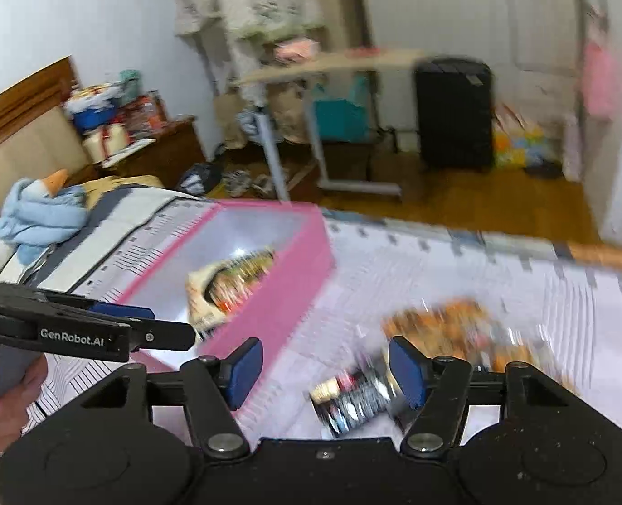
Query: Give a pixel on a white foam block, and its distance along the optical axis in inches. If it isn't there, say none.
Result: none
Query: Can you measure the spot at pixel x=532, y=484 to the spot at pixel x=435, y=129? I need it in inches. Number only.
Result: 63.1
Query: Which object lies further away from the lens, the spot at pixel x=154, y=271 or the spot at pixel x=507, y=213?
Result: spot at pixel x=507, y=213
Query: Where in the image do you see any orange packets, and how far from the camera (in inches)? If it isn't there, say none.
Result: x=457, y=330, 12.8 inches
